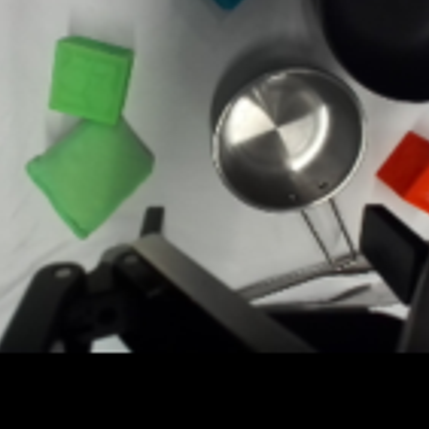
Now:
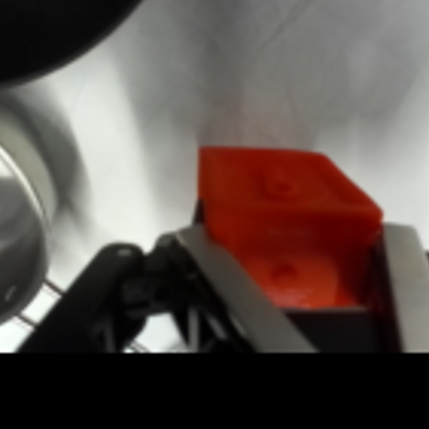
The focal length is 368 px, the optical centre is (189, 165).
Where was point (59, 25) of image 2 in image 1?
[407, 81]
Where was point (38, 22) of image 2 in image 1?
[394, 76]
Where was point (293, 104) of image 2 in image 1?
out of view
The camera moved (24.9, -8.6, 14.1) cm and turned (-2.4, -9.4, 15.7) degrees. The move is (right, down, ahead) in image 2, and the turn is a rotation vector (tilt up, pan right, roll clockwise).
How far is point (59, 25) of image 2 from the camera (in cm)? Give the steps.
Same point in image 1: (407, 81)
Lens distortion: small
With the camera's turn undone = (407, 81) rotated by (2.4, 9.4, -15.7) degrees = (462, -19)
Parallax in x = 462 - 59 = 403 px
Pixels from centre = 462 - 189 = 273 px
Depth = (focal length * move right - pixels from centre * move ahead) / parallax = (368 * 24.9 - 273 * 14.1) / 403 = (9163.2 - 3849.3) / 403 = 5313.9 / 403 = 13.2 cm
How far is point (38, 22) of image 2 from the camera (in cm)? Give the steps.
Same point in image 1: (394, 76)
Lens distortion: small
With the camera's turn undone = (394, 76) rotated by (2.4, 9.4, -15.7) degrees = (445, -19)
Parallax in x = 445 - 38 = 407 px
Pixels from centre = 445 - 189 = 256 px
Depth = (focal length * move right - pixels from centre * move ahead) / parallax = (368 * 24.9 - 256 * 14.1) / 407 = (9163.2 - 3609.6) / 407 = 5553.6 / 407 = 13.6 cm
